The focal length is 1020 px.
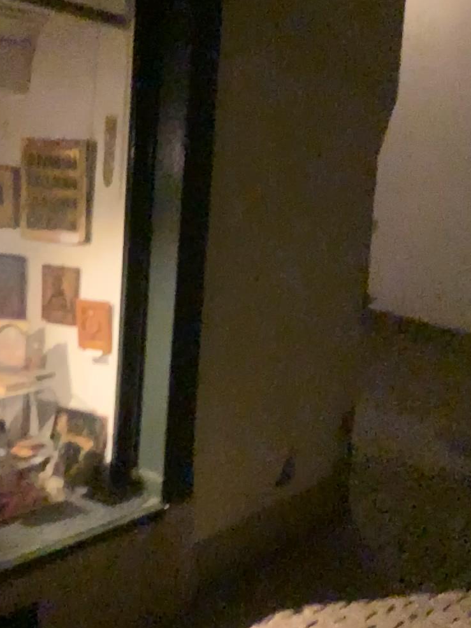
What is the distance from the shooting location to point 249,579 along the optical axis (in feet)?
13.0

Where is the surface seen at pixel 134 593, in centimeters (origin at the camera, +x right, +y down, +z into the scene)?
(-33, 92, 342)

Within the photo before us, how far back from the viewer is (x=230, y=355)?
3.79 meters

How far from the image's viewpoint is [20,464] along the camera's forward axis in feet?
11.6

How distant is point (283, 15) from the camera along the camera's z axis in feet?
12.6

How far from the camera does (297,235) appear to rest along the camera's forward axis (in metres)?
4.13

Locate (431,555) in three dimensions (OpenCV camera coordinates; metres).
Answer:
(0.81, 1.00, 4.31)

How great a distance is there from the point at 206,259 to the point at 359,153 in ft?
3.67

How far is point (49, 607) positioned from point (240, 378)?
1.17 m

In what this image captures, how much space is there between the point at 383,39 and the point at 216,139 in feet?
4.27

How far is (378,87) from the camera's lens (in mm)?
4393

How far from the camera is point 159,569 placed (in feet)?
11.6

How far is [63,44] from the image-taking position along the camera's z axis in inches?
140

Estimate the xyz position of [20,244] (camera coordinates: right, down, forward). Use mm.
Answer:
(-775, -250, 3684)

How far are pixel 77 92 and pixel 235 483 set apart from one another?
1.58m

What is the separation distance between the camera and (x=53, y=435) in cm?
360
